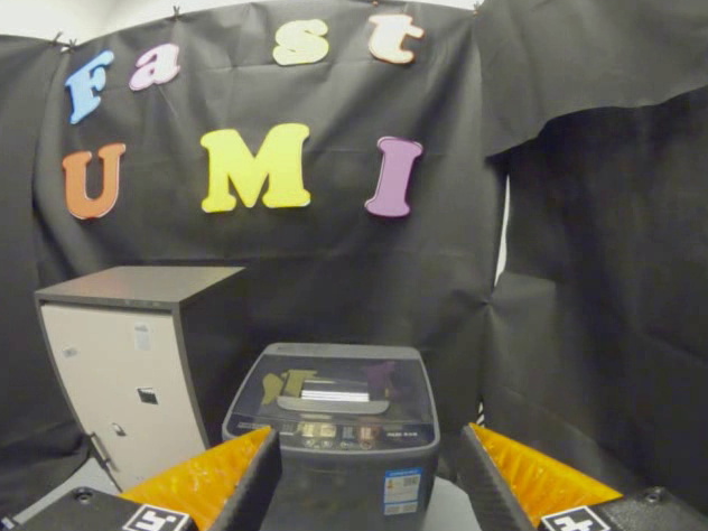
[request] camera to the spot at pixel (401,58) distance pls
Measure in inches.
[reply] 39.0 inches.
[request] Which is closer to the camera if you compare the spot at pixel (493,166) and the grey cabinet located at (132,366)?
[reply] The grey cabinet located at (132,366).
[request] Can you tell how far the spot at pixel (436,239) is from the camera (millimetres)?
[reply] 1102 millimetres.
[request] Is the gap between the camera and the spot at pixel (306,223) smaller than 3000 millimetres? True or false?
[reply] True.
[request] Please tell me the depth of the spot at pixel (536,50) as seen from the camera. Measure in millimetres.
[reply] 662 millimetres.
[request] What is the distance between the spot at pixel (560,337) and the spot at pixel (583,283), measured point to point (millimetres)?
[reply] 170 millimetres.
